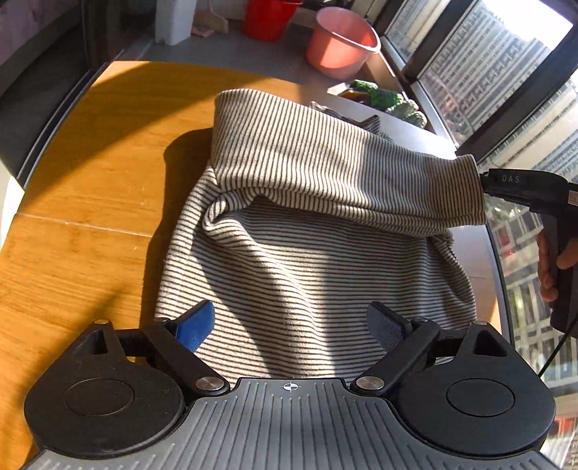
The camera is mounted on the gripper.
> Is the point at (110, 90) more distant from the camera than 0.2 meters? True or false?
True.
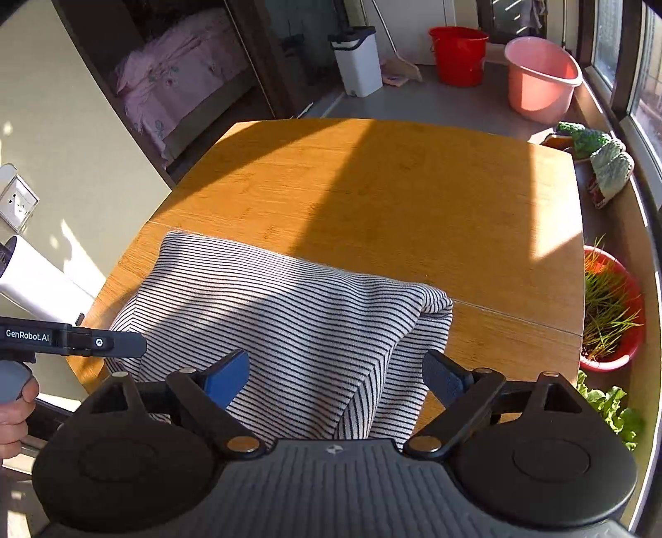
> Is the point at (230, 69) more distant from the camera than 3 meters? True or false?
False.
